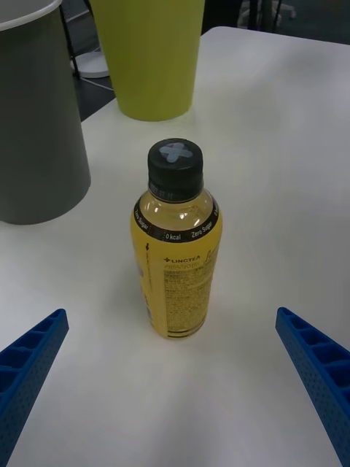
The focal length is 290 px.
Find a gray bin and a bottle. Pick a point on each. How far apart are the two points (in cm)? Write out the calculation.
Gray bin: at (44, 163), depth: about 33.8 cm
Bottle: at (176, 234), depth: about 16.9 cm
Gap across the image: about 17.7 cm
Depth gap = 33.8 - 16.9 = 16.9 cm
Straight-line distance = sqrt(gap across the image^2 + depth gap^2) = sqrt(17.7^2 + 16.9^2) = 24.5 cm
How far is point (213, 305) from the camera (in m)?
0.318
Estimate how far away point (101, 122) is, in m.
0.562
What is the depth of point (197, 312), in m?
0.255
